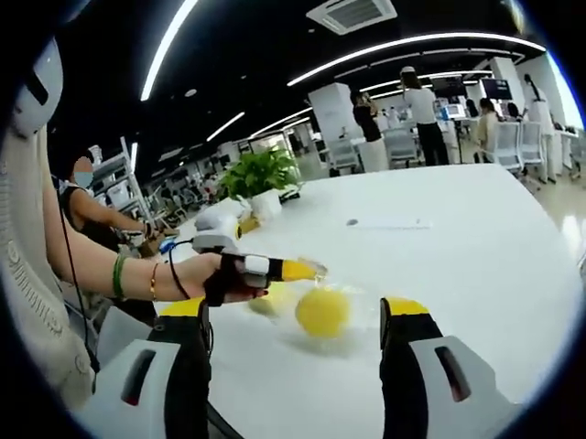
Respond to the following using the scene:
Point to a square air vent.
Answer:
(351, 13)

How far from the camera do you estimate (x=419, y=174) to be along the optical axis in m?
0.771

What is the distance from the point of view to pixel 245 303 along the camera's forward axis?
0.412 m

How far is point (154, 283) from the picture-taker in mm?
207

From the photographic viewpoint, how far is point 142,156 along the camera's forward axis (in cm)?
389.5

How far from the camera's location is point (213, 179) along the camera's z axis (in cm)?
517.6

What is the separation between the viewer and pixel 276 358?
0.255m

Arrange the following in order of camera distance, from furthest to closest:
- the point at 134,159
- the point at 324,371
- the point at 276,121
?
1. the point at 276,121
2. the point at 134,159
3. the point at 324,371

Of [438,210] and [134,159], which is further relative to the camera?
[134,159]

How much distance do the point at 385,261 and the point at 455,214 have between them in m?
0.275

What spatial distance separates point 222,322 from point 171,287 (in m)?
0.209

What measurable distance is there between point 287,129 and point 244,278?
555.0cm

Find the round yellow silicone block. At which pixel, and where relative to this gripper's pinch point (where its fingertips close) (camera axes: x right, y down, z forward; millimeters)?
(322, 313), offset (27, 76, 109)

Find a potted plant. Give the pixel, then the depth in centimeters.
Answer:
(259, 179), 82.0 centimeters

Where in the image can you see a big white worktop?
(476,238)

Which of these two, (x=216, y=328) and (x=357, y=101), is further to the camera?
(x=357, y=101)

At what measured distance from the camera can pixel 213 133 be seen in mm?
4833

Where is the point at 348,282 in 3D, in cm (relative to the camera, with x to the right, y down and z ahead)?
(11.2, 13.6, 37.2)

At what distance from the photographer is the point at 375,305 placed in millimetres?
289

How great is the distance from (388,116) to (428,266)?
5891 mm

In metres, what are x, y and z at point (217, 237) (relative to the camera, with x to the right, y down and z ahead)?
(-0.110, 0.030, 0.262)
